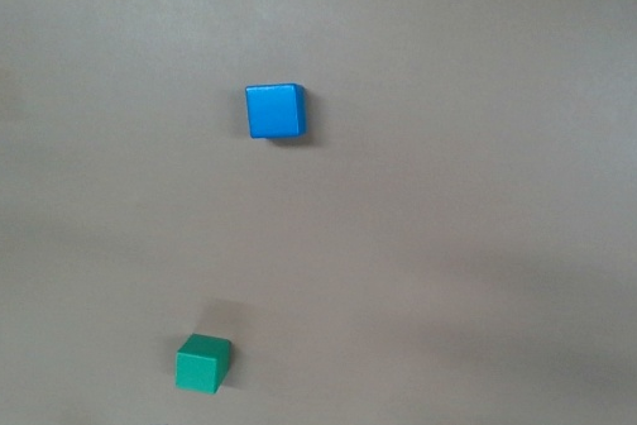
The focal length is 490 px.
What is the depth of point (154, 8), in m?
0.499
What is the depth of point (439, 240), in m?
0.556
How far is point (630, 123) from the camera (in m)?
0.505
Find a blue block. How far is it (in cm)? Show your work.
Location: (276, 110)
Endpoints: (247, 113), (306, 110)
Size in the image = sqrt((306 - 247)**2 + (113 - 110)**2) = 59 px
Real size ~ 5.9 cm
Distance from the camera = focal length * real size / size in the image = 490 * 5.9 / 59 = 49.0 cm
